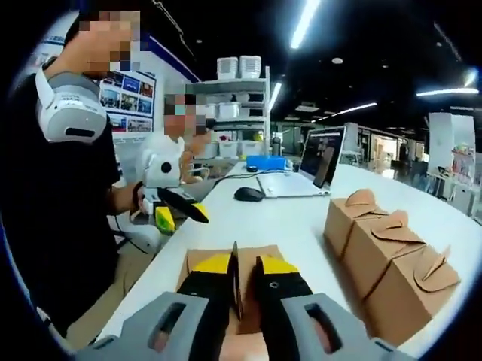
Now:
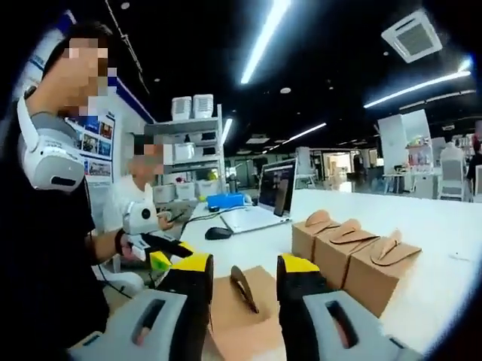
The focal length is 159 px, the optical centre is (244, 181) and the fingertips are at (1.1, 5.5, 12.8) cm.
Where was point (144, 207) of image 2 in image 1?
[164, 161]
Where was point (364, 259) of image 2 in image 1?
[406, 273]
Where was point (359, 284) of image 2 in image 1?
[387, 303]
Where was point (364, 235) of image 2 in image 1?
[410, 237]
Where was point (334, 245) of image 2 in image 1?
[375, 239]
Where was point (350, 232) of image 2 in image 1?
[396, 227]
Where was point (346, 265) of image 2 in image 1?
[383, 271]
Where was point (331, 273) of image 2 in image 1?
[364, 275]
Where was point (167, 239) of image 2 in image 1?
[183, 197]
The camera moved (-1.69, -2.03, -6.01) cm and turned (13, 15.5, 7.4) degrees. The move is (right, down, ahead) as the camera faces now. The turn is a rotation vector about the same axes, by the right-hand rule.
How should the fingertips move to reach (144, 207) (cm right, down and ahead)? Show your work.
In image 1: (164, 161)
Lens distortion: too large to triangulate
Depth ~ 28.0 cm
Right of the camera ~ -20.9 cm
Down from the camera ~ 5.5 cm
From the fingertips = (right, down, depth) - fingertips = (-20.9, 5.5, 28.0) - (1.1, 5.5, 12.8) = (-22.0, 0.0, 15.2) cm
Would closing now pinch that exact spot? no
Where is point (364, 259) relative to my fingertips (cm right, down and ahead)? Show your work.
In image 1: (406, 273)
Lens distortion: too large to triangulate
Depth ~ 15.1 cm
Right of the camera ~ 16.5 cm
Down from the camera ~ 10.8 cm
From the fingertips = (right, down, depth) - fingertips = (16.5, 10.8, 15.1) - (1.1, 5.5, 12.8) = (15.4, 5.3, 2.3) cm
Would closing now pinch that exact spot? no
